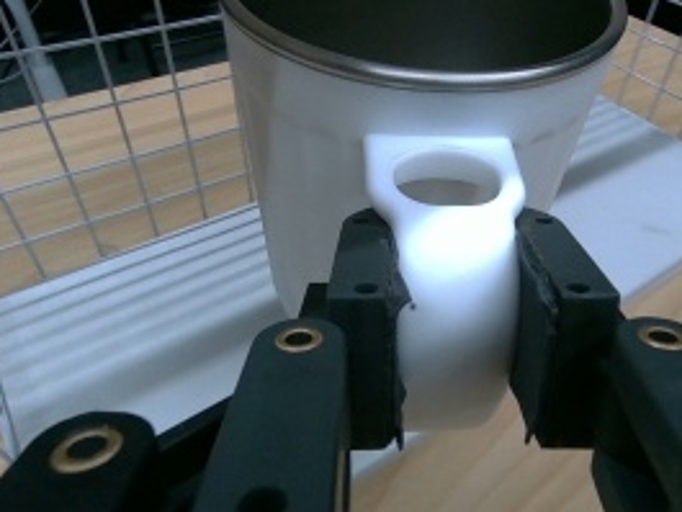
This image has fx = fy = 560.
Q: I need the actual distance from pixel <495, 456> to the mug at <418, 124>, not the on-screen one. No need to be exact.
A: Somewhere around 16cm.
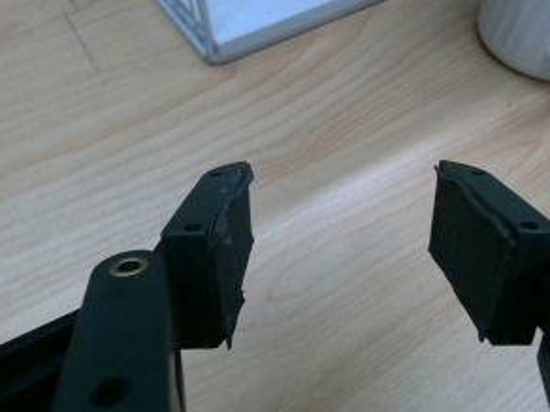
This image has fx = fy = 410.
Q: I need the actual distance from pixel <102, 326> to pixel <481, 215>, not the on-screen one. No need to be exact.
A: Somewhere around 7cm.
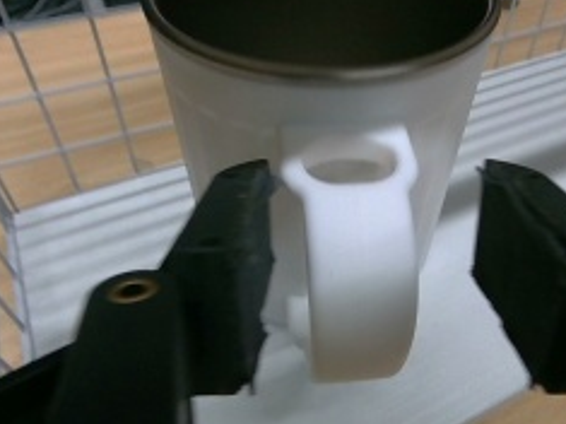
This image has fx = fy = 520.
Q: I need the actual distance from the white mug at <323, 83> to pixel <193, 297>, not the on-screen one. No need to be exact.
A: Somewhere around 5cm.
